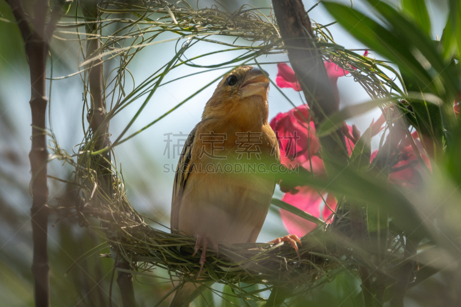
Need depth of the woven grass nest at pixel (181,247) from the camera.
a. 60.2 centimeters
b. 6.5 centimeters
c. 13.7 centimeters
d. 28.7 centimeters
d.

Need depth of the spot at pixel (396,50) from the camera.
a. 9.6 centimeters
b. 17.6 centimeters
b.

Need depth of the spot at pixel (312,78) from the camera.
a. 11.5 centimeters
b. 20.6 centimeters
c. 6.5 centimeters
b.

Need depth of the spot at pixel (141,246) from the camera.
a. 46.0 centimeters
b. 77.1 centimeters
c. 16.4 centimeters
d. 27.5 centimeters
d.

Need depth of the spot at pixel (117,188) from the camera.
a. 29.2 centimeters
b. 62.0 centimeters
a.

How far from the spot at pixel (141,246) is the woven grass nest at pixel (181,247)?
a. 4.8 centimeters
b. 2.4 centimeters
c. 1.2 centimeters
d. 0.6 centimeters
b.

